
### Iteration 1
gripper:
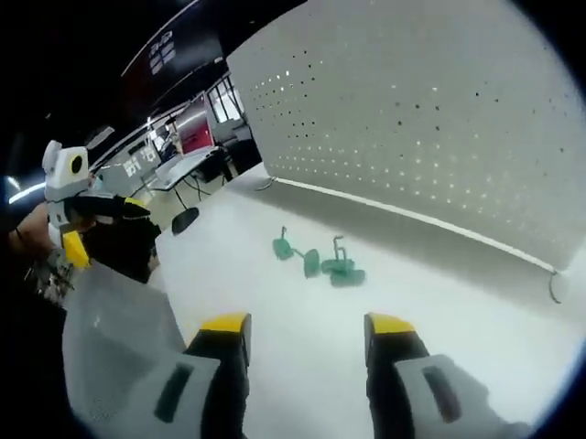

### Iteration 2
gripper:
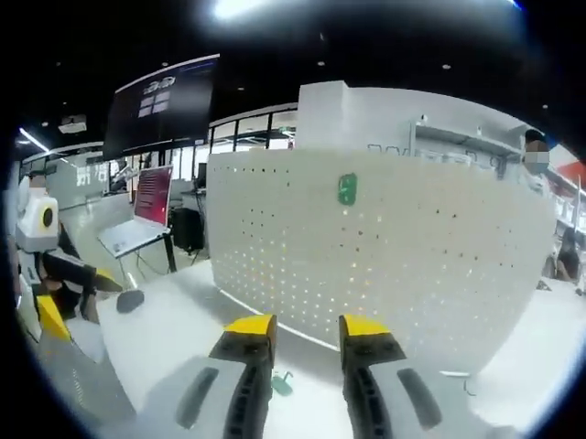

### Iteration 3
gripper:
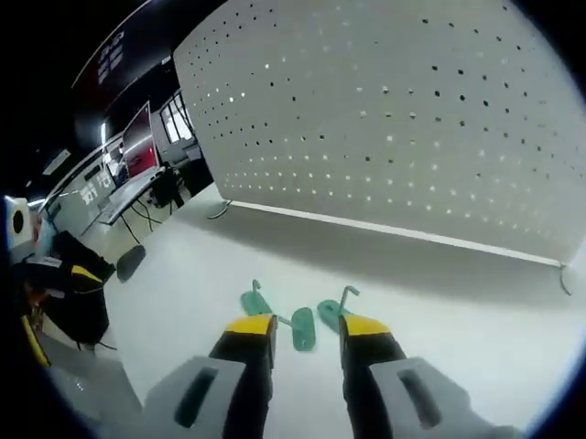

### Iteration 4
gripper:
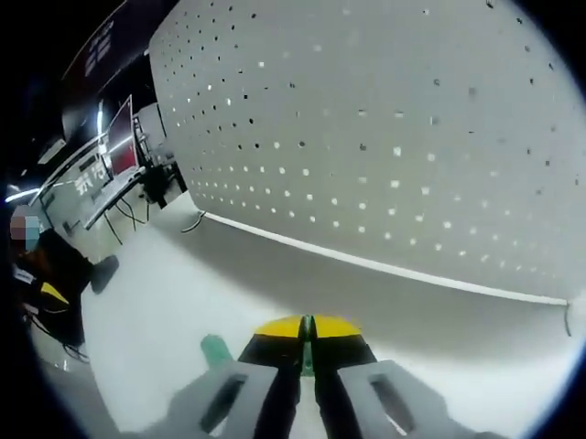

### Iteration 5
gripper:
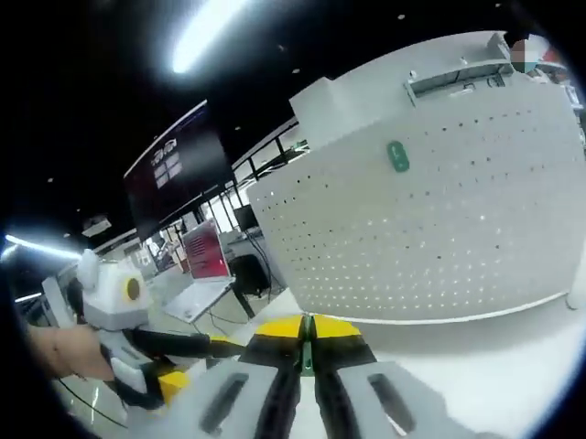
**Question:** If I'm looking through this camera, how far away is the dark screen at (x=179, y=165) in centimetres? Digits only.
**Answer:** 58.2

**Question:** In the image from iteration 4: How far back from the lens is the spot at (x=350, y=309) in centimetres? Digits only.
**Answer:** 16.7

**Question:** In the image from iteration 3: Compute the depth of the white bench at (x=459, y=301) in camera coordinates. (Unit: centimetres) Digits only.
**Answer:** 14.2

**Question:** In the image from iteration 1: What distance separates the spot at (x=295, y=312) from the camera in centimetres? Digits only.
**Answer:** 21.7

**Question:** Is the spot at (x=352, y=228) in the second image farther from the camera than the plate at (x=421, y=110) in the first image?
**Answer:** yes

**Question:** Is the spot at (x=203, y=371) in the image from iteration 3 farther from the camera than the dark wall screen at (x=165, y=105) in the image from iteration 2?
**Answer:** no

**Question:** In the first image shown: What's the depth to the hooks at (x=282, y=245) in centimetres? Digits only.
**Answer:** 30.7

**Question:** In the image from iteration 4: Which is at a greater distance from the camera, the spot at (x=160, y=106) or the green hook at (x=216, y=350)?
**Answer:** spot at (x=160, y=106)

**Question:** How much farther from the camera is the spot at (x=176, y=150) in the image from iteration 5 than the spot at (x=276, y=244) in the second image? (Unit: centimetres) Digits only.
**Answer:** 22.3

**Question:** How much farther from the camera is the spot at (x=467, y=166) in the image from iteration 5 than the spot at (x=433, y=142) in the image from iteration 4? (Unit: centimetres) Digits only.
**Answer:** 8.1

